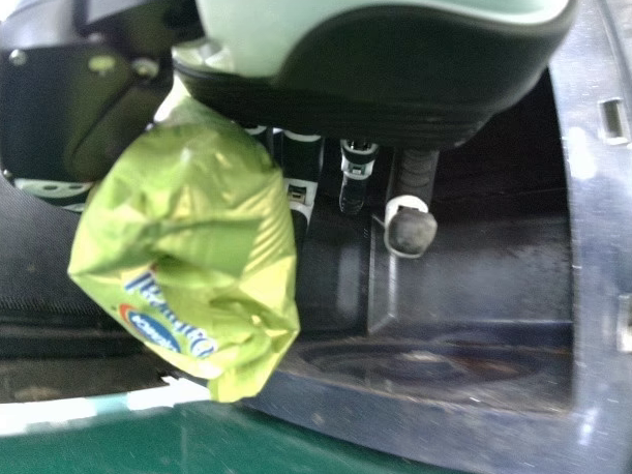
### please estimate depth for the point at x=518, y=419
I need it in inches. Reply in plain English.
About 5.3 inches.

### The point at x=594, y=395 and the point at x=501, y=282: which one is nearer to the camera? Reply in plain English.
It's the point at x=594, y=395.

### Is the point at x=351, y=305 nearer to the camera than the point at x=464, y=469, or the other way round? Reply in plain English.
The point at x=464, y=469 is in front.

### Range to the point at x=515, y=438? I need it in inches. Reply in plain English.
5.2 inches, roughly.

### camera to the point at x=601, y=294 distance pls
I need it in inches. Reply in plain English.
The camera is 5.0 inches from the point at x=601, y=294.

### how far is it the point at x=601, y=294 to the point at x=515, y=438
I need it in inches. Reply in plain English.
Roughly 2.7 inches.

